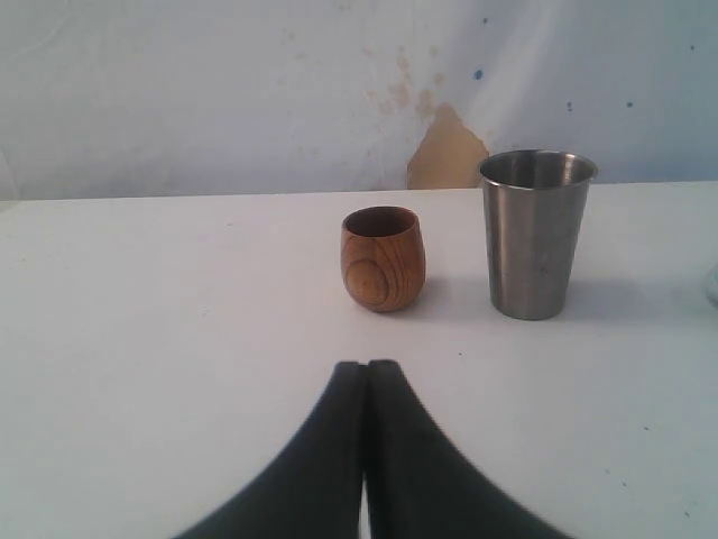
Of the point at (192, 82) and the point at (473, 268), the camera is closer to the point at (473, 268).
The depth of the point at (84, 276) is 57 centimeters.
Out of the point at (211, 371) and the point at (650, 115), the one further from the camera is the point at (650, 115).
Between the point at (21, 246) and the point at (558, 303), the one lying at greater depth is the point at (21, 246).
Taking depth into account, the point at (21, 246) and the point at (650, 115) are 76 centimeters apart.
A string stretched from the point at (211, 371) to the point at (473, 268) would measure 26 centimeters.
